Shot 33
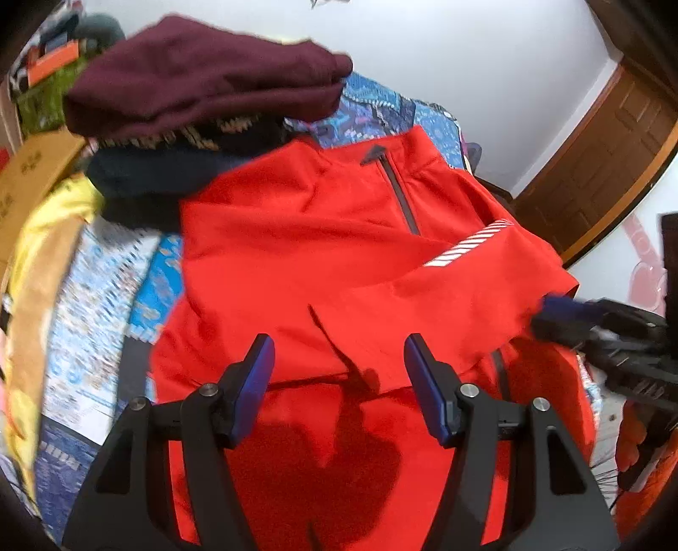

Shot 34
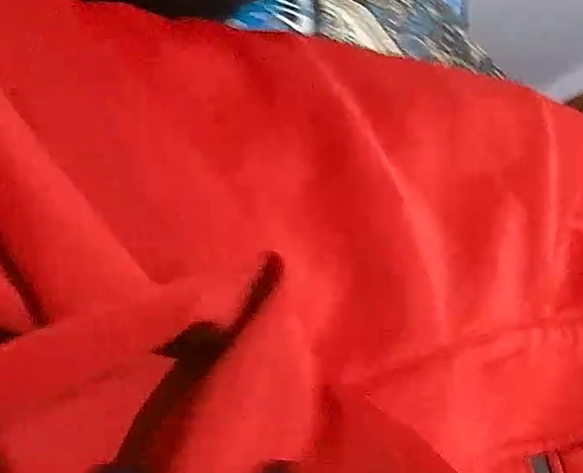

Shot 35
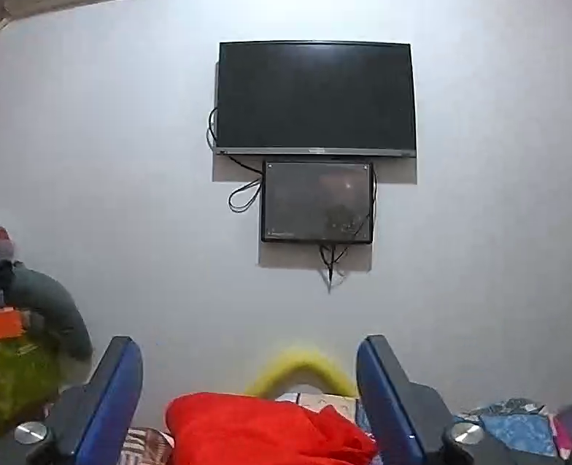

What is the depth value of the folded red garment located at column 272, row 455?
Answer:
approximately 47 cm
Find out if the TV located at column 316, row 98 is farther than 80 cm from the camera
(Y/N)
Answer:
Y
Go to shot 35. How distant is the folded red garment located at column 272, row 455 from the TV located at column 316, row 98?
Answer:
approximately 129 cm
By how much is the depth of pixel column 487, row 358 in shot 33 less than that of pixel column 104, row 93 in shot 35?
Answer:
145 cm
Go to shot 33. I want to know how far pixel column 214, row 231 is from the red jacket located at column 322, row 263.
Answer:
approximately 11 cm
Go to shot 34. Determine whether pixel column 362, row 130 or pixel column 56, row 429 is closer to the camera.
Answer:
pixel column 56, row 429
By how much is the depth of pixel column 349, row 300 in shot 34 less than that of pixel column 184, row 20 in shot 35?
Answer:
146 cm
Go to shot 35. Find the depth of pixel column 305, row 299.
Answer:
approximately 162 cm
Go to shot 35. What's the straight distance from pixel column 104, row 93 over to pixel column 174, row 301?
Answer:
approximately 87 cm
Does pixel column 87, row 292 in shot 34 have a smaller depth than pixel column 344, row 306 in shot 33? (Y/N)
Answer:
Y
